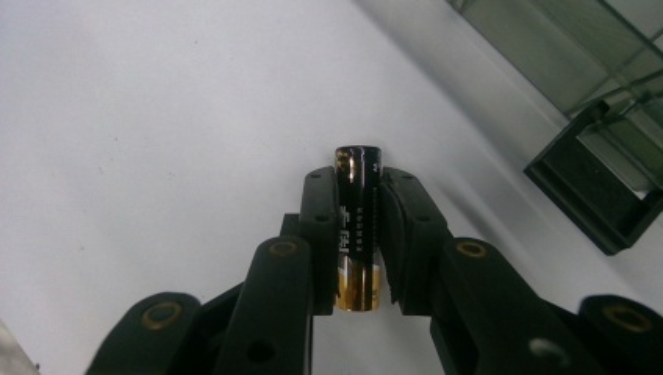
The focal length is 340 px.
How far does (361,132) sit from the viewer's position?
0.372 feet

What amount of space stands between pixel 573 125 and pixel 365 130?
57 millimetres

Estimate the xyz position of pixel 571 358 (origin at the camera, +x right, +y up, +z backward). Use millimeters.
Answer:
(32, -23, -45)

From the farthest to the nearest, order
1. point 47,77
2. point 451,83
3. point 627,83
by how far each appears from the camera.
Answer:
point 47,77 → point 451,83 → point 627,83

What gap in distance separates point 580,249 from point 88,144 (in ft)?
0.57

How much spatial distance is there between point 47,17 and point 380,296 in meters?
0.16

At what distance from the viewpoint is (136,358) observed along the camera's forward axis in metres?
0.05

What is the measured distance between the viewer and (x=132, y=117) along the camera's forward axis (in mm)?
125

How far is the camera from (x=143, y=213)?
12.4 centimetres

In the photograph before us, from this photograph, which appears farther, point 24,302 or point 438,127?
point 24,302

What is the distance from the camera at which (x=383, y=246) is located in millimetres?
91

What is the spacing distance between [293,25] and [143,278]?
106 millimetres

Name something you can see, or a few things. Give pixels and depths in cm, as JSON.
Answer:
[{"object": "black-and-gold battery", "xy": [357, 227], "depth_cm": 9.2}]

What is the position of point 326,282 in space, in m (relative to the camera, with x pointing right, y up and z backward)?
(-0.001, -0.021, -0.076)

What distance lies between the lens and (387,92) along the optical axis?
0.11 m

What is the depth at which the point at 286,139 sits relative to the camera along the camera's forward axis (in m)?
0.12

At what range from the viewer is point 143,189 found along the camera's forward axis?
0.409 feet

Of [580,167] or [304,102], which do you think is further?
[304,102]
